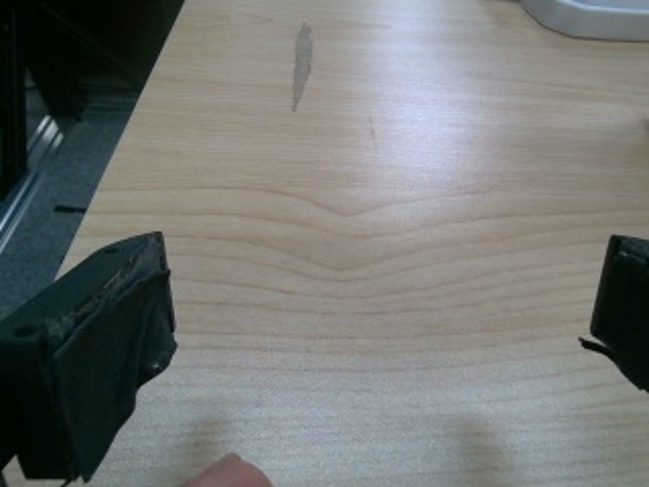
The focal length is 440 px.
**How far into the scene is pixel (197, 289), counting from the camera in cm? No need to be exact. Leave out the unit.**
14

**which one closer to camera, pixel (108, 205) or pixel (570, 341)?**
pixel (570, 341)

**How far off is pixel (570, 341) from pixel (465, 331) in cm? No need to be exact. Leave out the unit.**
3

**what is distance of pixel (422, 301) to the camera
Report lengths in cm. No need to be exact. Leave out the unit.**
14

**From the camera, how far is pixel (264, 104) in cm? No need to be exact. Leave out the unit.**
20

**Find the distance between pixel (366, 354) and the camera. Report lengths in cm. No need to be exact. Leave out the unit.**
12

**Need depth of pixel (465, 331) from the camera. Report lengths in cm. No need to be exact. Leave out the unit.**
13

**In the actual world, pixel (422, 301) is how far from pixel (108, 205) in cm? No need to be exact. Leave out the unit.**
11

